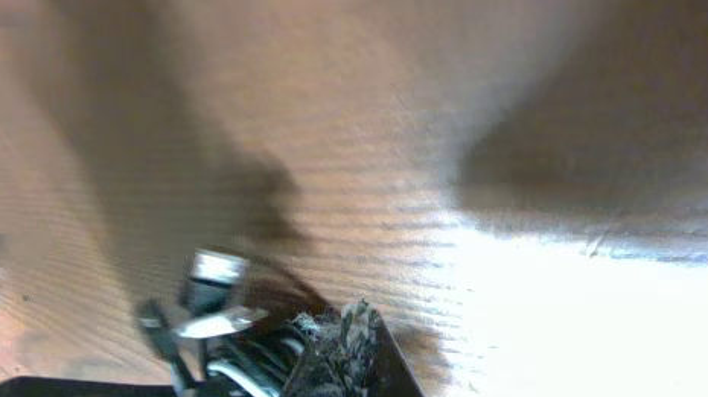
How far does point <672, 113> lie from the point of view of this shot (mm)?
88 mm.

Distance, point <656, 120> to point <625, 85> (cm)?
0.8 cm.

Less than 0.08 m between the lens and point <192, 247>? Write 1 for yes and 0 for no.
0

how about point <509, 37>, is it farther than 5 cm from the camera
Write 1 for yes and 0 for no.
1

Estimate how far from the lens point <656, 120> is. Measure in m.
0.089 m.

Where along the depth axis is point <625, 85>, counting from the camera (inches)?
3.6 in.

